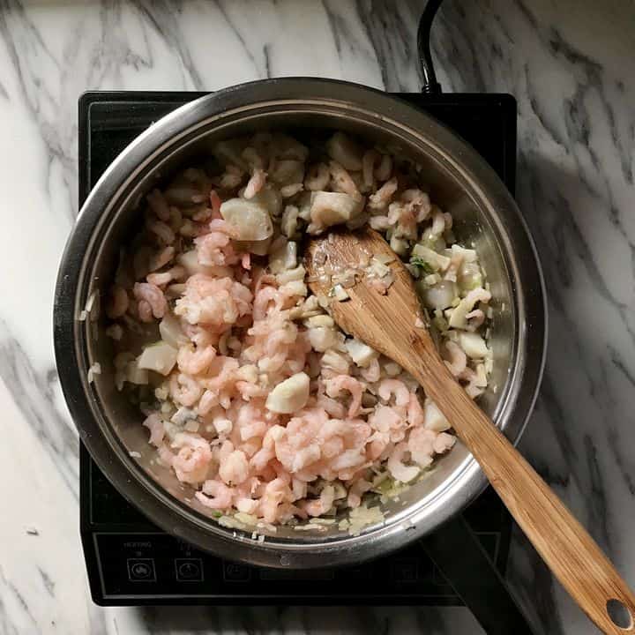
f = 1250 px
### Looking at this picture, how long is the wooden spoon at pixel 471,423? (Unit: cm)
Probably 28.4 centimetres.

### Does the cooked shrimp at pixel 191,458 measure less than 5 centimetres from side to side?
yep

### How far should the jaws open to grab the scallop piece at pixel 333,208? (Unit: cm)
It's about 1.9 centimetres across.

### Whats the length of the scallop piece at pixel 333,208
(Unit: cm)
About 3.2 centimetres, I think.

